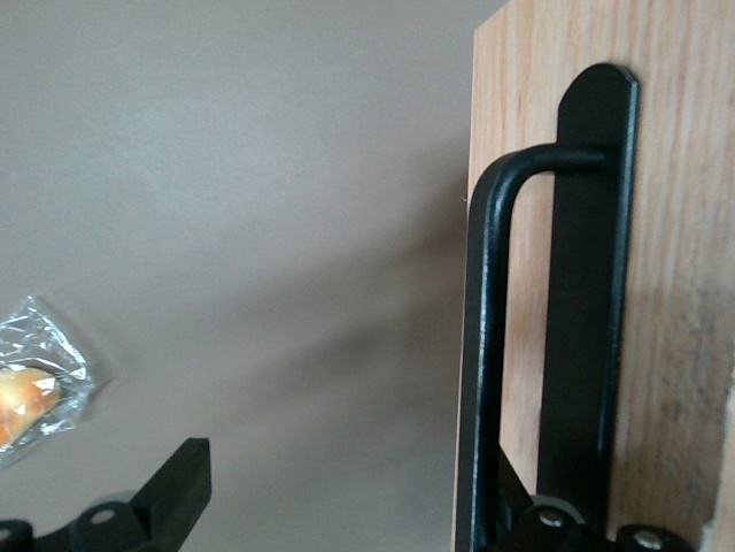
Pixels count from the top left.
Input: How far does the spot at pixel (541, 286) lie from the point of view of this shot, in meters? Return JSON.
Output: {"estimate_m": 0.135}
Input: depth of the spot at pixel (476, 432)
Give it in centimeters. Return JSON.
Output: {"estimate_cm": 10.7}
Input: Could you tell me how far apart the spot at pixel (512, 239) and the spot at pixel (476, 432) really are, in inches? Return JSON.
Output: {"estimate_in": 2.7}
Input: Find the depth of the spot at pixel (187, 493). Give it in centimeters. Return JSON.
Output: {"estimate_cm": 13.1}
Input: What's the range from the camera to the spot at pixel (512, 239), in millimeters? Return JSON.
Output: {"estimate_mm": 150}
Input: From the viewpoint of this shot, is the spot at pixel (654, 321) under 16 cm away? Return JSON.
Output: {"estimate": true}
